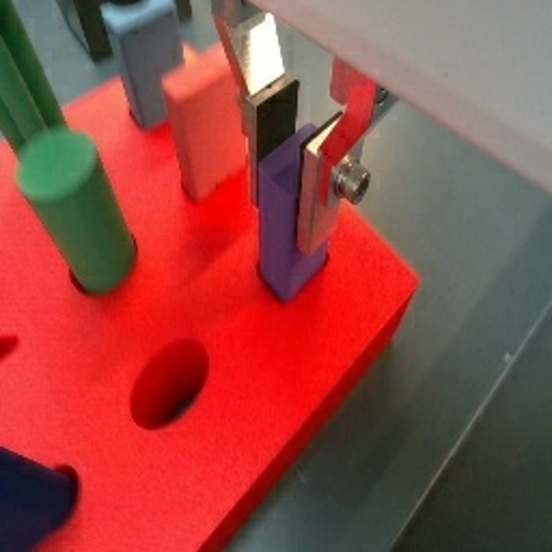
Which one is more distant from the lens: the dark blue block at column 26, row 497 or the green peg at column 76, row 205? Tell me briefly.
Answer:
The green peg is further.
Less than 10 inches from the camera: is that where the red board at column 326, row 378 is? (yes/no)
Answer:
yes
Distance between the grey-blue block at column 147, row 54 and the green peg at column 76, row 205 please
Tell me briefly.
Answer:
Just about 4.1 inches.
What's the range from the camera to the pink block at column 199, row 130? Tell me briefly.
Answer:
Estimated at 7.3 inches.
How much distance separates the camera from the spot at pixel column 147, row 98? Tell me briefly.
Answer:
Around 8.8 inches.
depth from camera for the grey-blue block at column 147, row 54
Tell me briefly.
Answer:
8.3 inches, roughly.
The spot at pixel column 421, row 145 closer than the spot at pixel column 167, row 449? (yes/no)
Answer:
no
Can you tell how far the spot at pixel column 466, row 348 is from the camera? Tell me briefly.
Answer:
The spot at pixel column 466, row 348 sits about 8.3 inches away.
